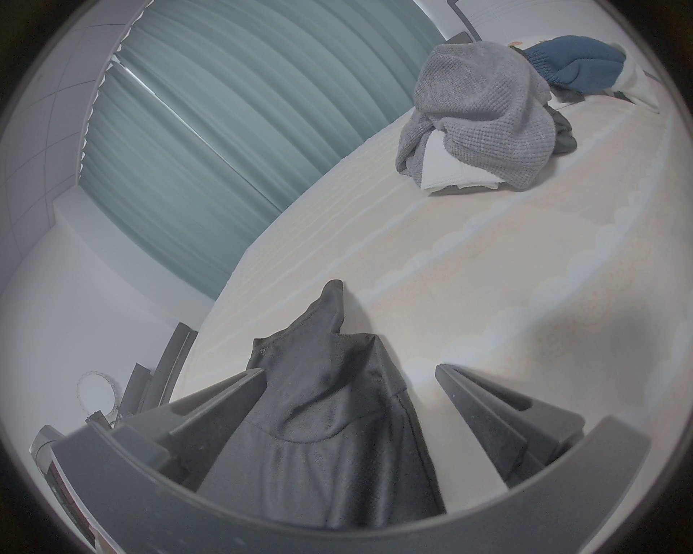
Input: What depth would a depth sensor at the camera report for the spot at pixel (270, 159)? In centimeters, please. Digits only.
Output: 109.7
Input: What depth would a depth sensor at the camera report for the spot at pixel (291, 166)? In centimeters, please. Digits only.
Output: 112.9
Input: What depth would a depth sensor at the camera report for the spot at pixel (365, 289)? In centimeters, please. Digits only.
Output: 16.6
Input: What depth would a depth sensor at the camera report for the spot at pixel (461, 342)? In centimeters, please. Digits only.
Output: 8.8
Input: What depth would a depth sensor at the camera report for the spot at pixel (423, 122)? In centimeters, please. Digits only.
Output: 18.1
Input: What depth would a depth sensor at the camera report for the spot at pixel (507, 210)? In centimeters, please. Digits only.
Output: 10.9
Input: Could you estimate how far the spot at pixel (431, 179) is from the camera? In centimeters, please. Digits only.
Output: 16.0
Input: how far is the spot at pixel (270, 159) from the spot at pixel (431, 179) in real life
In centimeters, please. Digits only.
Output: 131.9
